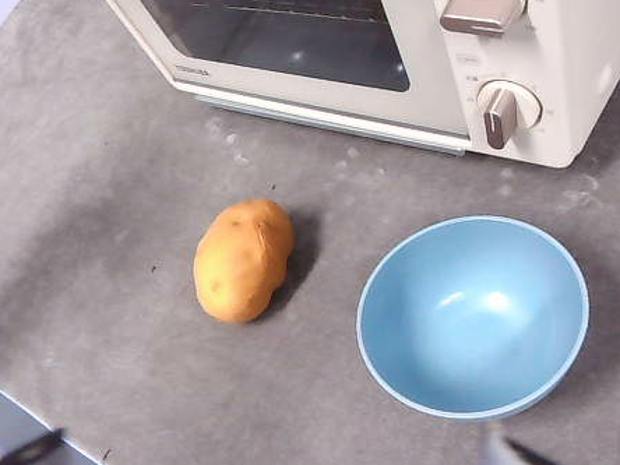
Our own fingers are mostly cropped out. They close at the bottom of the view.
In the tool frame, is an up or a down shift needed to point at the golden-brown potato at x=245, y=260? down
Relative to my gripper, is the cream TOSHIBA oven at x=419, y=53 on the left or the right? right
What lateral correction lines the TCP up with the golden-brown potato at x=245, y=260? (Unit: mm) 21 millimetres to the left
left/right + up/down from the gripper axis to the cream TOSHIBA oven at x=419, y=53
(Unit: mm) 83 millimetres to the right / 85 millimetres up
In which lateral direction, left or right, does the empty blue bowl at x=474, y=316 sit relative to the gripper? right
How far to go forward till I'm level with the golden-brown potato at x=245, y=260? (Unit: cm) about 30.2 centimetres
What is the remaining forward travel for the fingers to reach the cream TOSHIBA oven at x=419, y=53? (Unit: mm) about 281 millimetres
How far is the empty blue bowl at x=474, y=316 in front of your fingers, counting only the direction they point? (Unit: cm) about 25.3 centimetres
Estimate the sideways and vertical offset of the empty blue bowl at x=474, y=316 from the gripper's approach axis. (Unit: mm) 124 millimetres to the right / 66 millimetres down
